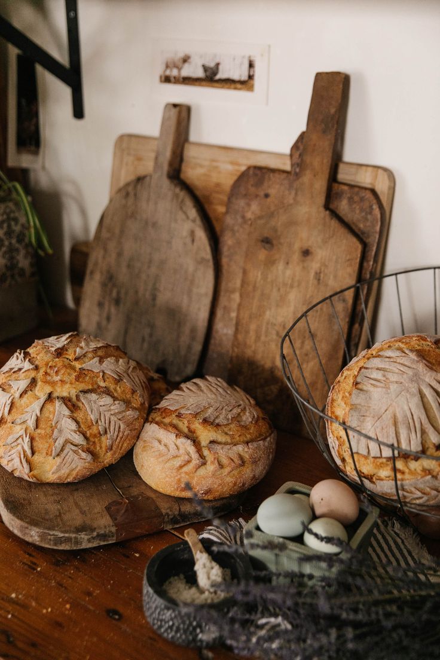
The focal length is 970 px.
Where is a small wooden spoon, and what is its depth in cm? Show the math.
Position in the image: (204, 564)
Endpoints: (189, 529), (215, 590)
Size in pixels = sqrt((215 - 189)^2 + (590 - 529)^2) = 66 px
Physical size ≈ 6.3 cm
Depth = focal length * physical size / size in pixels = 970 * 6.3 / 66 = 92.6 cm
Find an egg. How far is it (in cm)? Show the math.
Position in the image: (284, 515)
Endpoints: (256, 516), (311, 514)
Size in pixels = sqrt((311 - 256)^2 + (516 - 514)^2) = 55 px
Physical size ≈ 5.3 cm
Depth = focal length * physical size / size in pixels = 970 * 5.3 / 55 = 93.5 cm
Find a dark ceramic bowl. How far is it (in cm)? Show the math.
Position in the image: (186, 614)
Endpoints: (171, 640), (206, 541)
Size in pixels = sqrt((206 - 171)^2 + (640 - 541)^2) = 105 px
Physical size ≈ 9.8 cm
Depth = focal length * physical size / size in pixels = 970 * 9.8 / 105 = 90.5 cm
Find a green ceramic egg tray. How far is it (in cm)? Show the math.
Position in the image: (295, 548)
Endpoints: (248, 551), (373, 528)
Size in pixels = sqrt((373 - 248)^2 + (551 - 528)^2) = 127 px
Physical size ≈ 12.2 cm
Depth = focal length * physical size / size in pixels = 970 * 12.2 / 127 = 93.2 cm
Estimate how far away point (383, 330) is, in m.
1.258
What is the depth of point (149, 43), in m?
1.386
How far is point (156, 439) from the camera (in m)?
1.085
